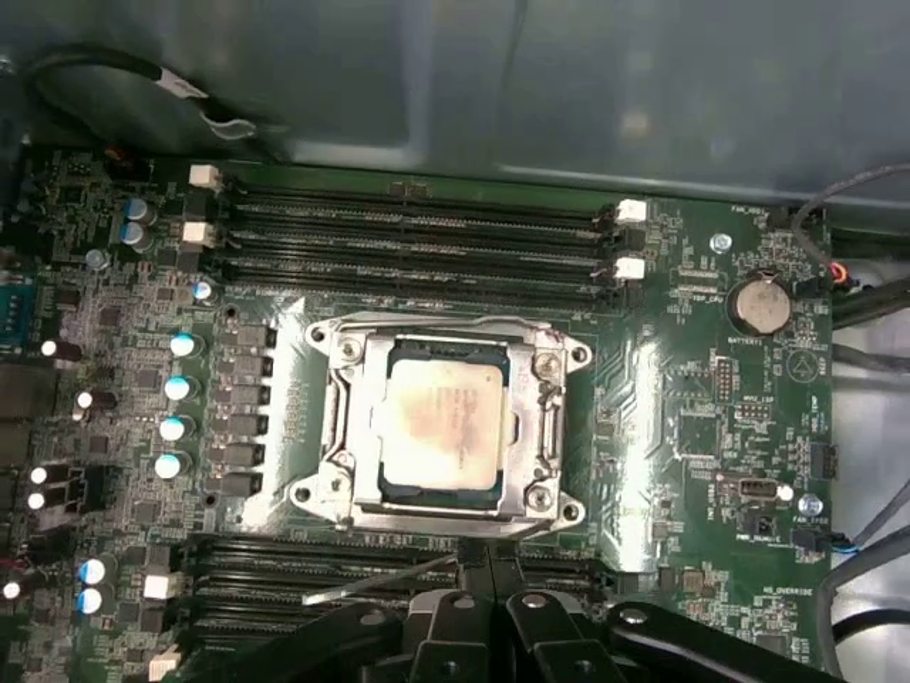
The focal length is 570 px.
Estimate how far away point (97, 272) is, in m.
0.201
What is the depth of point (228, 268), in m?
0.197
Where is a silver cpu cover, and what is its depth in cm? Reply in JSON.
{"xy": [444, 420], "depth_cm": 19.3}
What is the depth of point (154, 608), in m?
0.173
